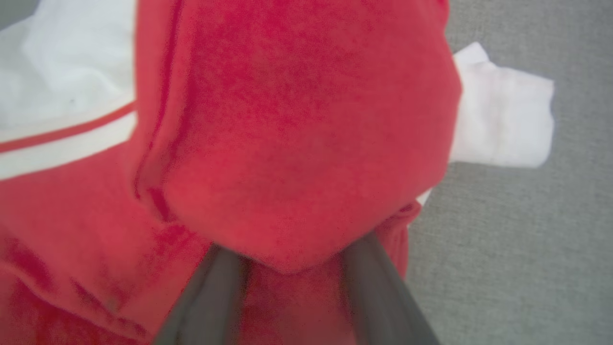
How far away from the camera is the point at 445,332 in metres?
0.099

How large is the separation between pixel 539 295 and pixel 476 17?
131 mm

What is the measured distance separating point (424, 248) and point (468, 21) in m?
0.105

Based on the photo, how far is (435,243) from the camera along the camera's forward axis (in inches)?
3.77

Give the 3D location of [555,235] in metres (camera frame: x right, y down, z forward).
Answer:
(0.112, 0.032, 0.097)

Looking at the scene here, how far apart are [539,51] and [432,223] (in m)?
0.096

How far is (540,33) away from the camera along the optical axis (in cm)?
10.3

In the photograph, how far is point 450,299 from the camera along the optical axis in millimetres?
100

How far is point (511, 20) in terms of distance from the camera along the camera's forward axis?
10.4 cm

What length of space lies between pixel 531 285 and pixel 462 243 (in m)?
0.041

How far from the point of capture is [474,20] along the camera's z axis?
105 millimetres

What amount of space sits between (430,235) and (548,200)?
0.184 feet

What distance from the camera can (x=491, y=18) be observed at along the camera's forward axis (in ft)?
0.343

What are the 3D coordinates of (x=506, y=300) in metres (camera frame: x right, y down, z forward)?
(0.090, 0.061, 0.099)

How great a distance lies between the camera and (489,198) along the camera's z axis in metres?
0.096

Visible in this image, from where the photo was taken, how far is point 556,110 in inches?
3.85

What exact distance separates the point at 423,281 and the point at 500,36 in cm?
11.7

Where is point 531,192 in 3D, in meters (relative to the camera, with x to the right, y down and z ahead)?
(0.098, 0.012, 0.096)
